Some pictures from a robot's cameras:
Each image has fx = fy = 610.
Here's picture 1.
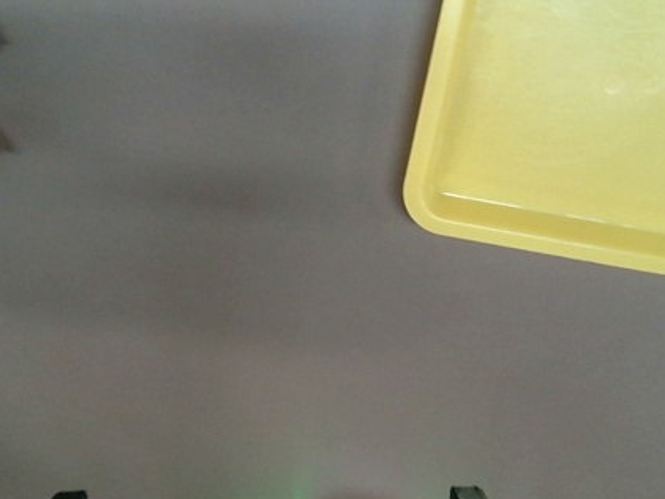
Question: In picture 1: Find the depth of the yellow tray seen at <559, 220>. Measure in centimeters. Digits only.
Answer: 49.9

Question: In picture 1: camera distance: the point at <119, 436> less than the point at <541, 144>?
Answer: Nope

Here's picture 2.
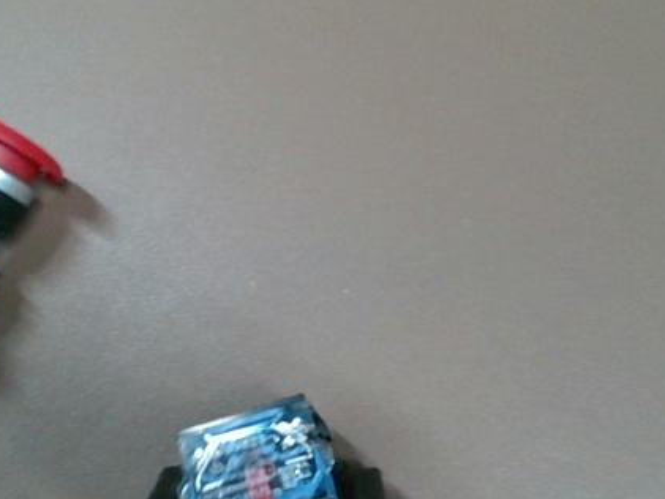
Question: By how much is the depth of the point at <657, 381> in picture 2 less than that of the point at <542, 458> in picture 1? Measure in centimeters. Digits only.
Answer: 45.0

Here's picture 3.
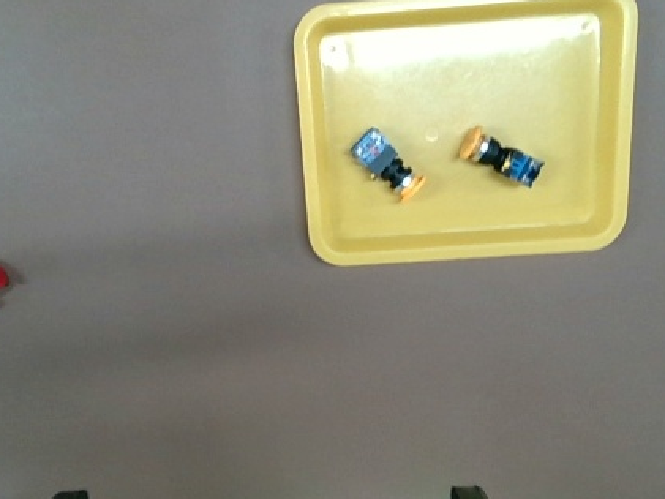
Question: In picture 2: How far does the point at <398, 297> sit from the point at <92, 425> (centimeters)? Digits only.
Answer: 9.5

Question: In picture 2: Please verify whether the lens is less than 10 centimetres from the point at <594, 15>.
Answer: Nope

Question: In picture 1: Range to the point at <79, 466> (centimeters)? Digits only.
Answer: 67.8

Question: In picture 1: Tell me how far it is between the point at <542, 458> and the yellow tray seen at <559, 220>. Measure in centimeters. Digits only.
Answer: 25.9

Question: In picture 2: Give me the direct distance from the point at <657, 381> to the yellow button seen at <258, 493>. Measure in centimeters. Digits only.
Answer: 10.7

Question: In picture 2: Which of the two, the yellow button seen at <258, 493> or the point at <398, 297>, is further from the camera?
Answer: point at <398, 297>

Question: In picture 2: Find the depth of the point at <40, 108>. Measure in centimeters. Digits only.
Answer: 22.0

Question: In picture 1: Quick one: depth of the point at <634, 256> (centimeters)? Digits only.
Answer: 48.4

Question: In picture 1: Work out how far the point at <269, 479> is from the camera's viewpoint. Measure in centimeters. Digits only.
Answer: 65.7

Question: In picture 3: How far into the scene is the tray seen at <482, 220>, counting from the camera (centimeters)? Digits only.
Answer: 67.2

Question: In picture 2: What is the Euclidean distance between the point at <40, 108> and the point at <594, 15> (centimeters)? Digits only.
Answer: 19.6

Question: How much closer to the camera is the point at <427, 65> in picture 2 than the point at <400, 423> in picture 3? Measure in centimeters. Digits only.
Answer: 51.9

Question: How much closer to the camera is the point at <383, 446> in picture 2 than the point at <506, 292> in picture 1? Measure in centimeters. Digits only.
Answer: 37.6

